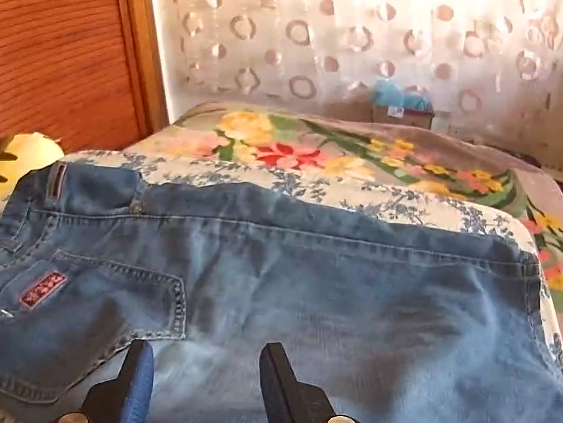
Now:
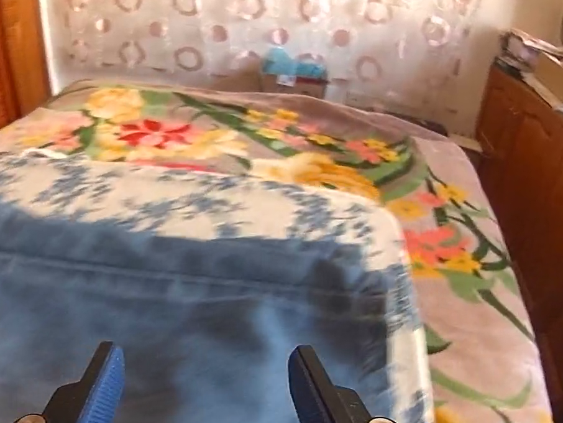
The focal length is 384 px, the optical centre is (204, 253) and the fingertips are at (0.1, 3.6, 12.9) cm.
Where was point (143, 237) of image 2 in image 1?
[386, 223]
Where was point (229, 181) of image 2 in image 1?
[412, 194]
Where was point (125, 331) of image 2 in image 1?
[387, 283]
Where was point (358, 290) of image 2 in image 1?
[521, 261]
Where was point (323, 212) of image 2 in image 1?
[480, 220]
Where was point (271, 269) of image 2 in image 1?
[468, 245]
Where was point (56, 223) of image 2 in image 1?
[320, 209]
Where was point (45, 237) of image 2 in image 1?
[316, 217]
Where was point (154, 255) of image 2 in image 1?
[397, 234]
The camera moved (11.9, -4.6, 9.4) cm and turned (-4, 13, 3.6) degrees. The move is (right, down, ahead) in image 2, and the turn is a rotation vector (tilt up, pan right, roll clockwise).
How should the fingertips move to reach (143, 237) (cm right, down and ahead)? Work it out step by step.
Match in image 1: (386, 223)
Lens distortion: too large to triangulate
Depth by eye ≈ 23.5 cm
Right of the camera = (x - centre x) * depth / focal length = (143 - 204) * 23.5 / 384 = -3.7 cm
Down from the camera = (y - centre y) * depth / focal length = (237 - 253) * 23.5 / 384 = -1.0 cm
From the fingertips = (right, down, depth) - fingertips = (-3.7, -1.0, 23.5) - (0.1, 3.6, 12.9) = (-3.8, -4.6, 10.6) cm
Is that point where the fingertips would close? no
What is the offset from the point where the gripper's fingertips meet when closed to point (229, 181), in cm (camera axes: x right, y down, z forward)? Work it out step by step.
Match in image 1: (412, 194)
Lens distortion: too large to triangulate
Depth by eye ≈ 34.1 cm
Right of the camera = (x - centre x) * depth / focal length = (229 - 204) * 34.1 / 384 = 2.2 cm
Down from the camera = (y - centre y) * depth / focal length = (181 - 253) * 34.1 / 384 = -6.4 cm
From the fingertips = (right, down, depth) - fingertips = (2.2, -6.4, 34.1) - (0.1, 3.6, 12.9) = (2.1, -10.0, 21.2) cm
Is that point where the fingertips would close? no
